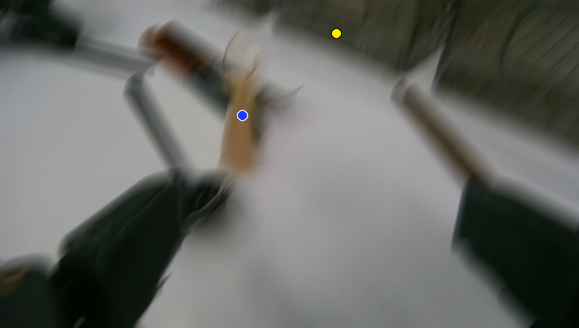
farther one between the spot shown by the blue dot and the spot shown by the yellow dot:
the spot shown by the yellow dot
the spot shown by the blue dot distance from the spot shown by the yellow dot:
111 millimetres
